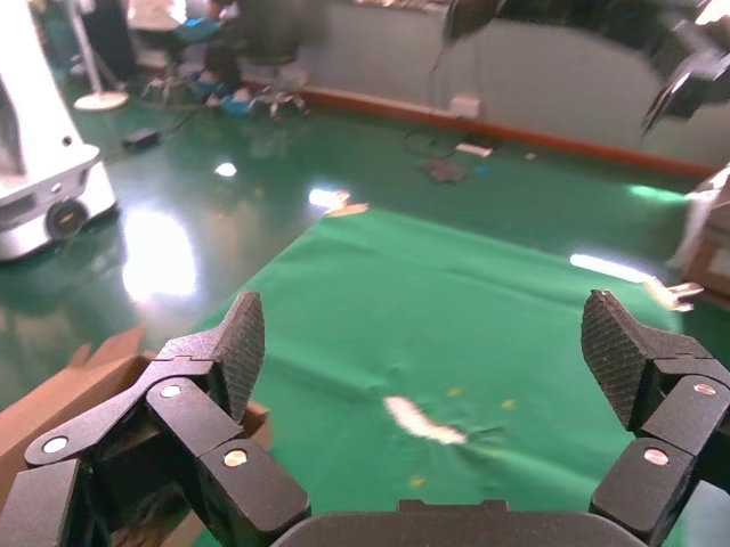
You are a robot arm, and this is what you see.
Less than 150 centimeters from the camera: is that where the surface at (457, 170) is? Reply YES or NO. NO.
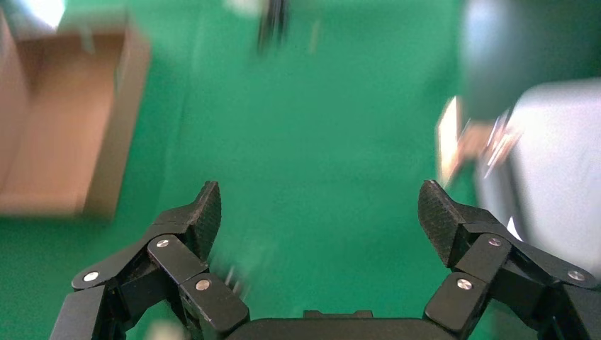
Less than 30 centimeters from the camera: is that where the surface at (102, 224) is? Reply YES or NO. NO.
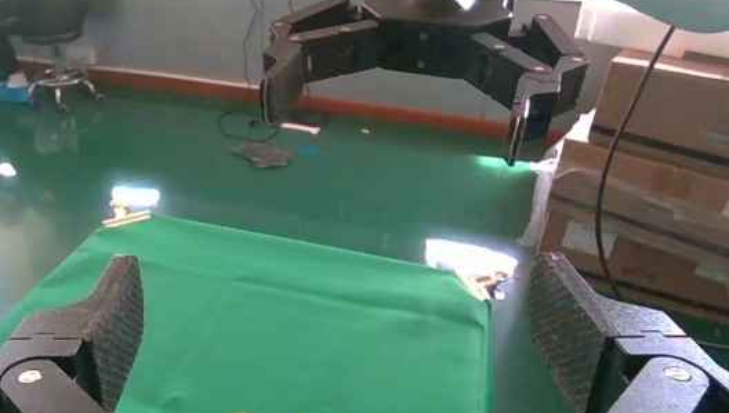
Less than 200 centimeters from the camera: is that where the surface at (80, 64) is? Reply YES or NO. NO.
